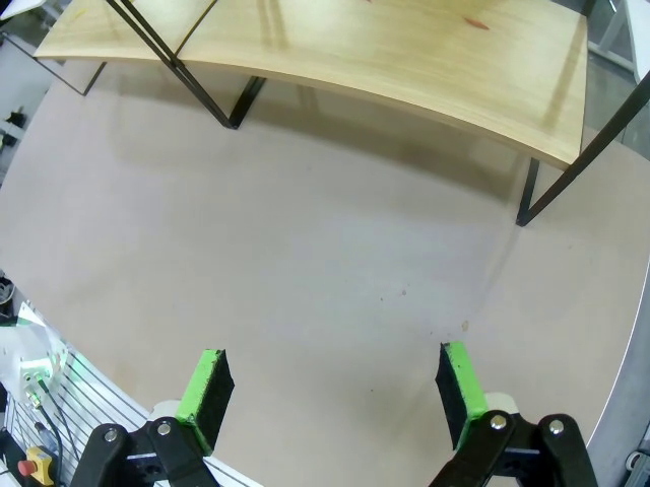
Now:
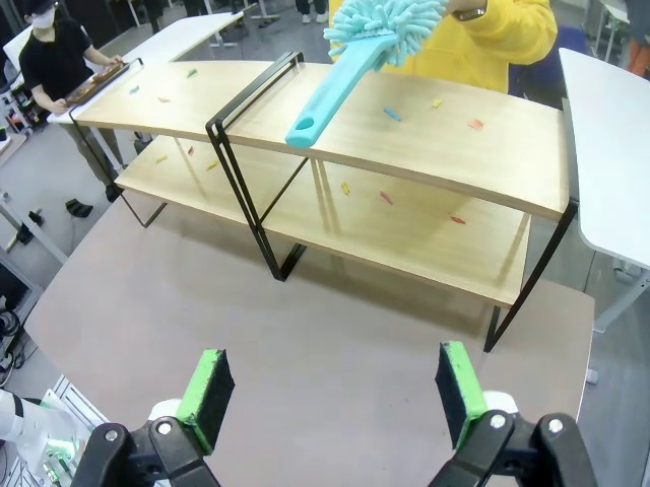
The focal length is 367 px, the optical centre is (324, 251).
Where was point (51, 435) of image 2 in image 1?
[24, 357]
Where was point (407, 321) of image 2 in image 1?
[407, 174]
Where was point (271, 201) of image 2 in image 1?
[195, 22]
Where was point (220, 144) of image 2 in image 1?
out of view
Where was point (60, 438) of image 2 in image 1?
[34, 358]
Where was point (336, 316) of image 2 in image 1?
[306, 170]
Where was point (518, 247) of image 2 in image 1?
[573, 73]
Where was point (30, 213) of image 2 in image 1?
[11, 115]
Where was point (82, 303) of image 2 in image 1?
[28, 202]
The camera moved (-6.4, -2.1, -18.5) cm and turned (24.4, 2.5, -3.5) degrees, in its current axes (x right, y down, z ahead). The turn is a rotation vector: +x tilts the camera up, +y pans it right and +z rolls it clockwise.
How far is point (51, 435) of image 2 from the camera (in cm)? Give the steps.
In image 1: (24, 357)
Lens distortion: too large to triangulate
Depth by eye: about 59.6 cm
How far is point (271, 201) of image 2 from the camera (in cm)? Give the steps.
In image 1: (195, 22)
Lens distortion: too large to triangulate
Depth by eye: about 59.8 cm
